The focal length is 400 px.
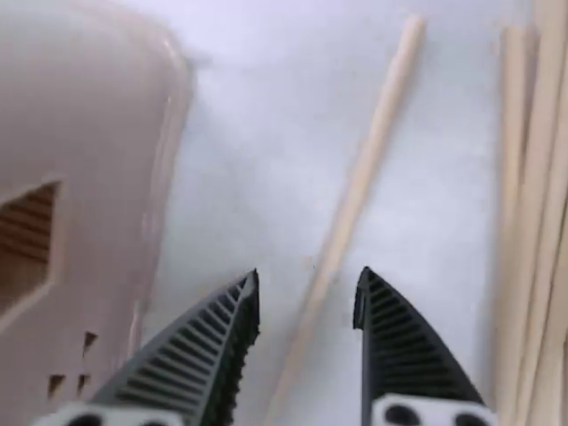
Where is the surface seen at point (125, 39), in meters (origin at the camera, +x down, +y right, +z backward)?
(-0.053, -0.048, -0.125)

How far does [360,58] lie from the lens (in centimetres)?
12.3

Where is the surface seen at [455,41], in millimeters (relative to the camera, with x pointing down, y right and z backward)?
(-50, 50, -119)

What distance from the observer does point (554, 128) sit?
0.12 meters

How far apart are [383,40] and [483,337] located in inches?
4.43

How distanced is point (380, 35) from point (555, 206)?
0.08 metres

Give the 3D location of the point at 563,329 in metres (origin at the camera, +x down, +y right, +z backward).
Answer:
(0.042, 0.101, -0.146)

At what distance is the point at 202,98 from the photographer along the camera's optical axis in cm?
13.2

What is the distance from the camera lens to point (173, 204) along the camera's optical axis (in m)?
0.15

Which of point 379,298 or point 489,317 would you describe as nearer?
point 379,298

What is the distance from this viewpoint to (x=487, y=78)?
0.399 feet

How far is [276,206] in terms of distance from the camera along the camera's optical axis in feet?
0.47

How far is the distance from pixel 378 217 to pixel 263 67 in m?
0.06

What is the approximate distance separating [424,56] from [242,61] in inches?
2.17

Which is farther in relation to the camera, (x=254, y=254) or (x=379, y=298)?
(x=254, y=254)

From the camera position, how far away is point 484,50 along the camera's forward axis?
119mm

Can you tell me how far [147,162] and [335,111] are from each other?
0.07 metres

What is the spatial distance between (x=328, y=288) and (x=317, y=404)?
5.4 centimetres

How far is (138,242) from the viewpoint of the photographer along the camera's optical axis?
0.15m

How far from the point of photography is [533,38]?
0.12 m
